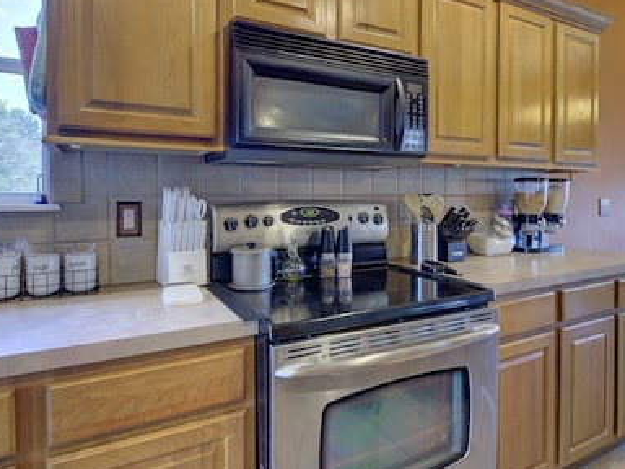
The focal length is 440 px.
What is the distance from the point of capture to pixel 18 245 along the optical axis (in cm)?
144

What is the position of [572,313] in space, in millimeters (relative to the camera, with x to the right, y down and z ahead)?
(1078, 322, 1777)

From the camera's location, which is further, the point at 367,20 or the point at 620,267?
the point at 620,267

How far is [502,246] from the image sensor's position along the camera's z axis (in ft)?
7.24

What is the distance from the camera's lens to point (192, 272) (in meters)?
1.54

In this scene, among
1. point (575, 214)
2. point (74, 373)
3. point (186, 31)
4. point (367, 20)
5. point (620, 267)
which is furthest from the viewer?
point (575, 214)

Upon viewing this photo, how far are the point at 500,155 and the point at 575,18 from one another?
0.94 metres

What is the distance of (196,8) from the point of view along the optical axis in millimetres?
1328

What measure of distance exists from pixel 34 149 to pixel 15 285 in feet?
1.60

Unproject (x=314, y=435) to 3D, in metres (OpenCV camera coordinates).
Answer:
(0.01, 0.51, 1.17)

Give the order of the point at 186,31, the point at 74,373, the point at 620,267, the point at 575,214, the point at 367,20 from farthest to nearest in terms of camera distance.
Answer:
the point at 575,214, the point at 620,267, the point at 367,20, the point at 186,31, the point at 74,373

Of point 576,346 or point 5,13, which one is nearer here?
point 5,13

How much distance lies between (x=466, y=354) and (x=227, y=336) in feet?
2.43

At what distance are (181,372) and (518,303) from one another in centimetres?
121

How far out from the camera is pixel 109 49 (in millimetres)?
1253

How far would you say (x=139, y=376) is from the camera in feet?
3.47

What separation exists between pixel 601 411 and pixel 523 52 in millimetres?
1688

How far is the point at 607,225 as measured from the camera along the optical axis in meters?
2.95

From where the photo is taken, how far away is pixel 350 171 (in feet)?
6.49

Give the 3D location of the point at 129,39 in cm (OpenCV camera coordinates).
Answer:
(-53, -57, 127)

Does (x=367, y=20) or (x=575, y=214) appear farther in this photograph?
(x=575, y=214)

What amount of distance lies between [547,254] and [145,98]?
200 centimetres

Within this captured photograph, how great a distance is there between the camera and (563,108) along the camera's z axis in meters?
2.19
